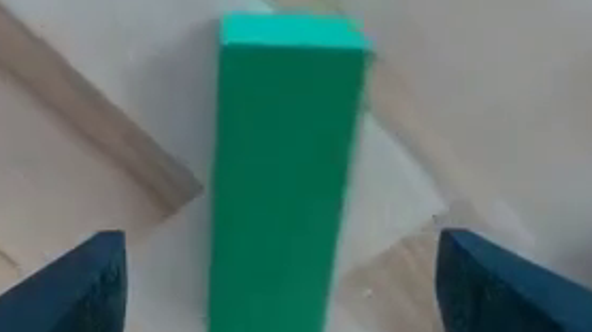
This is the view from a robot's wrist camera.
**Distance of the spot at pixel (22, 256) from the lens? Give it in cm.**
Around 15.1 cm.

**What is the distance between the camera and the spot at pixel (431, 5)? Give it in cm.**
Around 12.9 cm.

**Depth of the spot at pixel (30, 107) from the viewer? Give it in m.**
Around 0.131 m.

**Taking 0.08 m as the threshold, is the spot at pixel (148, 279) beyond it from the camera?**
Yes.

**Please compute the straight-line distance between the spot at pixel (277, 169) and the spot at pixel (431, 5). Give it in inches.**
Around 1.6 in.

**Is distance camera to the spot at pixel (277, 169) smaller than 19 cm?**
Yes.

